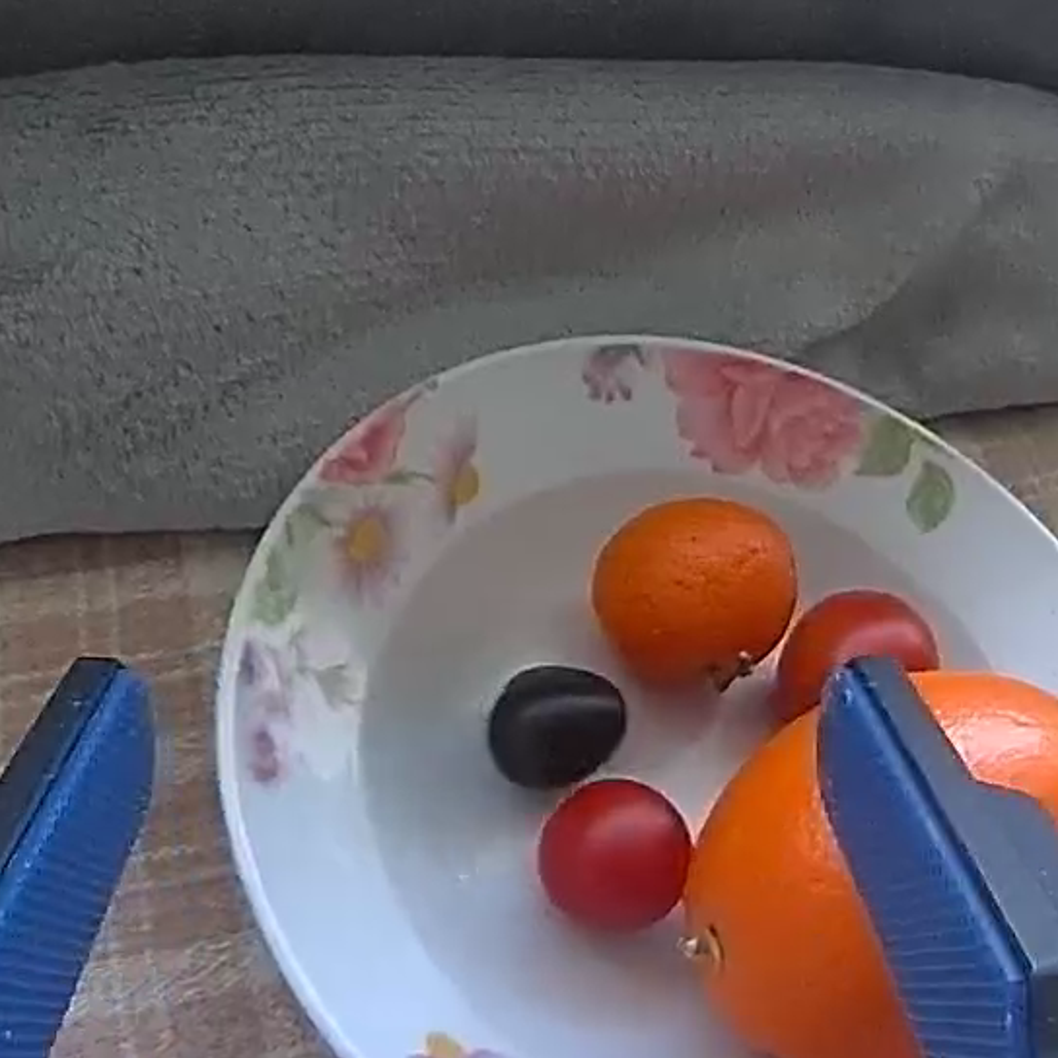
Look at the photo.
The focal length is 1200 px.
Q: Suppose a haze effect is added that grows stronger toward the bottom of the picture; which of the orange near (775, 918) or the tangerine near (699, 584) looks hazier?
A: the orange
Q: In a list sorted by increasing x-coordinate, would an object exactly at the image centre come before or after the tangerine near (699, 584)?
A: before
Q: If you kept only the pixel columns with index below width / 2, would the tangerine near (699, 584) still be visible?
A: no
